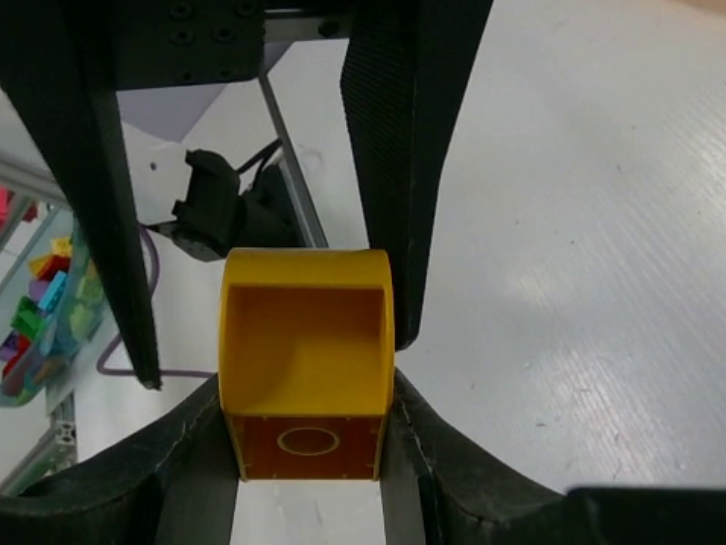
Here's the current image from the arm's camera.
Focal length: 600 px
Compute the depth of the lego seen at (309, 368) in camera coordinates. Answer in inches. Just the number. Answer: 4.9
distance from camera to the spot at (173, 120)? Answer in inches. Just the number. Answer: 32.3
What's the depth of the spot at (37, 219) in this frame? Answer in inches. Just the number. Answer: 50.5
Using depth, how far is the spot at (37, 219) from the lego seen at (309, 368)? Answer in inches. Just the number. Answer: 53.7
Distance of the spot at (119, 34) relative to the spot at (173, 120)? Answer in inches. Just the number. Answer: 28.9
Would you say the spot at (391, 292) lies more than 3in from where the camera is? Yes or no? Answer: yes
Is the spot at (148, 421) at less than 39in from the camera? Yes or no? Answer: yes
